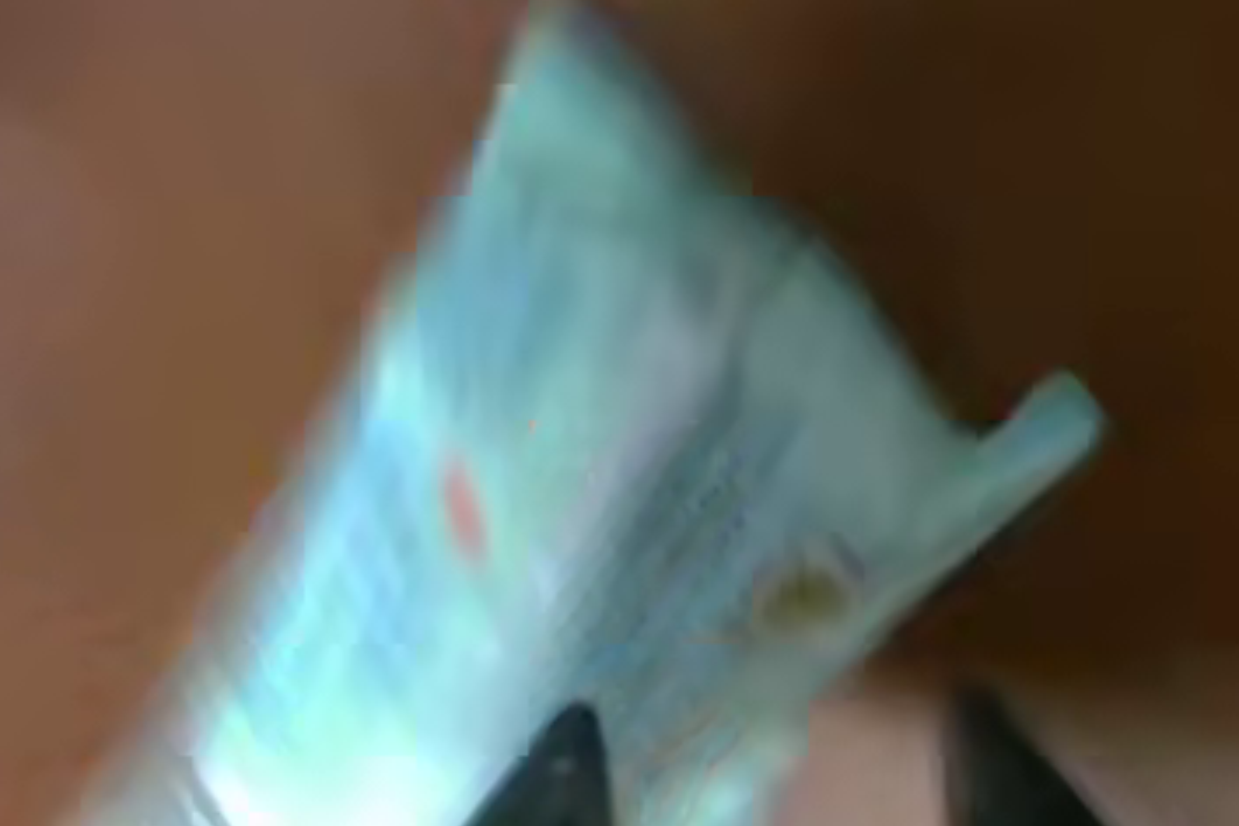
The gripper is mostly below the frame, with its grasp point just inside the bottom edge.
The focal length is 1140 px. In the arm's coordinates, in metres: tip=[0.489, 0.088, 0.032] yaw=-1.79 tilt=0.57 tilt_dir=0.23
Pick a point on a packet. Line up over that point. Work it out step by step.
Packet: at (579, 481)
Where the gripper would land: (827, 706)
Error right in the image: about -0.029 m
Error up in the image: about 0.025 m
Image right, in the arm's axes = (cos(yaw), sin(yaw)) = (cos(-1.79), sin(-1.79)) = (-0.217, -0.976)
Image up, in the arm's axes = (-sin(yaw), cos(yaw)) = (0.976, -0.217)
Move = error right * image right + error up * image up = -0.029 * (-0.217, -0.976) + 0.025 * (0.976, -0.217) = (0.031, 0.023) m
New position = tip + move = (0.489, 0.088) + (0.031, 0.023) = (0.520, 0.111) m
Length of the move = sqrt(0.031^2 + 0.023^2) = 0.039 m
Lined up before moving (within 0.02 m)? 0.039 >= 0.02, so no
